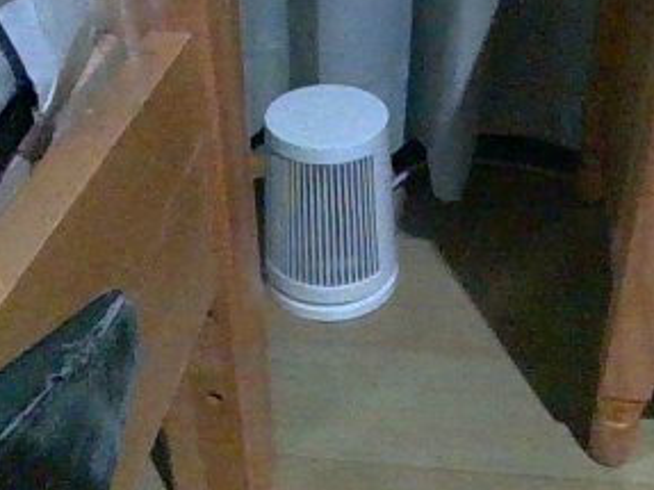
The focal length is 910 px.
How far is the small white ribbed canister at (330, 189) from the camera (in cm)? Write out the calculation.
True size ≈ 22.2 cm
Endpoints: (330, 85), (330, 320)
Size in pixels = 320 − 85 = 235 px
Distance = focal length × true size / size in pixels = 910 × 22.2 / 235 = 86.0 cm
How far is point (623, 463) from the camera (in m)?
0.73
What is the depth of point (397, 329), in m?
0.86
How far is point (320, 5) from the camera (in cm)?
87.8
